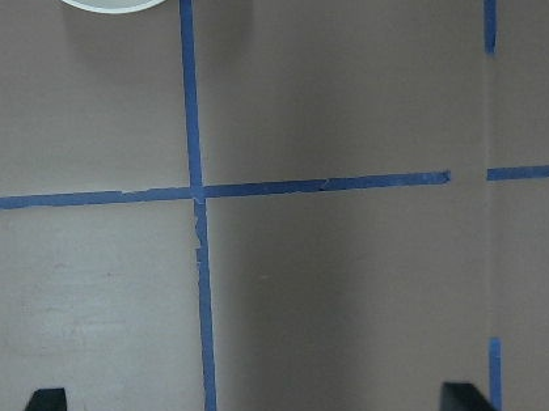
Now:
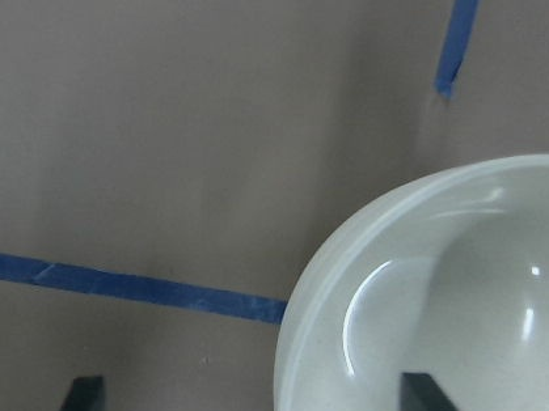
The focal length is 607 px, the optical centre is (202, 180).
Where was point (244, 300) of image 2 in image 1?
[418, 175]
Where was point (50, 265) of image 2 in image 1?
[326, 179]
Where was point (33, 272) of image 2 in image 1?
[319, 184]
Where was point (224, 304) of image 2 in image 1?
[410, 179]
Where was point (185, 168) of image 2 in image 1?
[376, 121]
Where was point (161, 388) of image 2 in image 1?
[390, 225]
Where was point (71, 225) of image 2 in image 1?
[331, 159]
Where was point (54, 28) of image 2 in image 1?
[304, 75]
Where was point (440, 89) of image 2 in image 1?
[488, 52]
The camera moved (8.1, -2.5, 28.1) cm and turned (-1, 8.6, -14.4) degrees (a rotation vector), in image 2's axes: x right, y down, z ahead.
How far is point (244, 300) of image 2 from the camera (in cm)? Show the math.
In image 1: (418, 175)
Lens distortion: small
Without the rotation = (418, 175) rotated by (1, -8.6, 14.4) degrees = (317, 206)
Disparity in y = 206 - 300 = -94 px
Pixels from centre = 206 - 180 = 26 px
Depth = (focal length · move down - pixels from centre · move ahead) / disparity = (607 · (-2.5) - 26 · 28.1) / (-94) = (-1517.5 - 730.6) / (-94) = -2248.1 / (-94) = 23.9 cm
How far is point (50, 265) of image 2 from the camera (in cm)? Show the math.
In image 1: (326, 179)
Lens distortion: small
Without the rotation = (326, 179) rotated by (1, -8.6, 14.4) degrees = (232, 188)
Disparity in x = 232 - 50 = 182 px
Pixels from centre = 232 - 202 = 30 px
Depth = (focal length · move right - pixels from centre · move ahead) / disparity = (607 · 8.1 - 30 · 28.1) / 182 = (4916.7 - 843) / 182 = 4073.7 / 182 = 22.4 cm
